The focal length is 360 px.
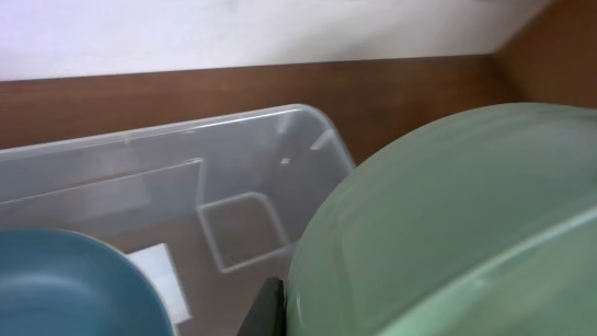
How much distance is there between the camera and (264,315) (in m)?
0.071

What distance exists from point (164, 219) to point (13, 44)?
8.67 inches

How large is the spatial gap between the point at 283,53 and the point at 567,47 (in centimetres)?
59.0

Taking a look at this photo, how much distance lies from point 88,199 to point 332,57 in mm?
415

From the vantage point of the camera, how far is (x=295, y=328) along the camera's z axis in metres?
0.068

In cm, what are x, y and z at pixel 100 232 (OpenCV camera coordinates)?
(-17.4, 5.7, 30.8)

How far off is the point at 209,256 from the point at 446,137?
30.4cm

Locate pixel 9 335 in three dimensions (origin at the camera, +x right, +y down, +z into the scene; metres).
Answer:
(-0.201, 0.116, 0.240)

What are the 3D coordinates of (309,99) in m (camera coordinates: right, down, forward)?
(0.015, -0.098, 0.505)

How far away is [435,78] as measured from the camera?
65.8 cm

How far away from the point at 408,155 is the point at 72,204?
0.258 m

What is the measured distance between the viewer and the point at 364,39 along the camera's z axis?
21.73 inches

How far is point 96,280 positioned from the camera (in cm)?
25.3

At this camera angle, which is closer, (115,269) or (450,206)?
(450,206)

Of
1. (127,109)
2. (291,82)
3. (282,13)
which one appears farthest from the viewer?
(291,82)

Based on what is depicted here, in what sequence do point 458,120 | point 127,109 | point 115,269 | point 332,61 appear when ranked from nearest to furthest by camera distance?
point 458,120 → point 115,269 → point 127,109 → point 332,61

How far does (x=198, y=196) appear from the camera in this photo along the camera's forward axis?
0.337 metres

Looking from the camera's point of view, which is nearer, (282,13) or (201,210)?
(201,210)

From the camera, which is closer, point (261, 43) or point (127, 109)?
point (127, 109)

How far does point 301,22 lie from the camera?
0.464m

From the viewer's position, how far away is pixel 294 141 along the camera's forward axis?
0.325 metres

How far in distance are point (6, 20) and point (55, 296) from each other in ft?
0.813

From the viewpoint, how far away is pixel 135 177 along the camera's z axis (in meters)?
0.259
